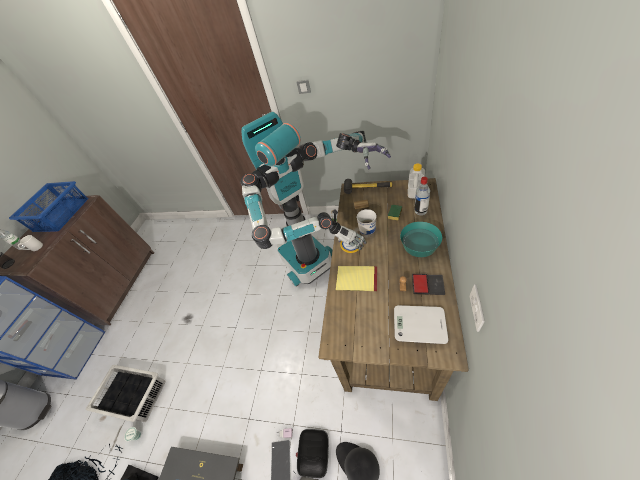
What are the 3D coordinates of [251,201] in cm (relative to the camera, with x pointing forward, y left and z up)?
(153.8, 35.8, 20.1)

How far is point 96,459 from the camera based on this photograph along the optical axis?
1907 mm

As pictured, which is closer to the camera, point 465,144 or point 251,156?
point 465,144

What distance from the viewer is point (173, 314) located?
2528 millimetres

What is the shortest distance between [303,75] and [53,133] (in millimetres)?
2250

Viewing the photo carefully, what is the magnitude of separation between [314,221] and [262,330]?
122.9cm

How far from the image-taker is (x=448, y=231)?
1564 mm

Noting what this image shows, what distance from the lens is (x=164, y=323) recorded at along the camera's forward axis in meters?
2.486

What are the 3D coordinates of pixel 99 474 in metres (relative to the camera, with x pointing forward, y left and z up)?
(1.851, 1.387, -1.475)

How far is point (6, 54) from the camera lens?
215.1cm

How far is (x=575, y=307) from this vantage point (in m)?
0.511

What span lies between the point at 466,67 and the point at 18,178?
10.281 ft

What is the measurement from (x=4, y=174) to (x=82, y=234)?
66.8 centimetres

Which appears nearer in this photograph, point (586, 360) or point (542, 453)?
point (586, 360)

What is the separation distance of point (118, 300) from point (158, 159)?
4.355 feet

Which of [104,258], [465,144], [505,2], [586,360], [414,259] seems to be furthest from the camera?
[104,258]

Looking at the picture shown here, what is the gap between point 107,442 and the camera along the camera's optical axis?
1963mm

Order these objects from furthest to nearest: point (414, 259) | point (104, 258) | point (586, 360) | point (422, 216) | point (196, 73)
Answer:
point (104, 258), point (196, 73), point (422, 216), point (414, 259), point (586, 360)

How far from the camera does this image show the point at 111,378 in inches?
88.66

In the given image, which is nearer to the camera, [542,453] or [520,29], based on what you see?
[542,453]

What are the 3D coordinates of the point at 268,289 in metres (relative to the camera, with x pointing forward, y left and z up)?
(2.516, 0.440, -0.423)

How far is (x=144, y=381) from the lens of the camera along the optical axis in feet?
6.889

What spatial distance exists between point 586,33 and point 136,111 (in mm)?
2783
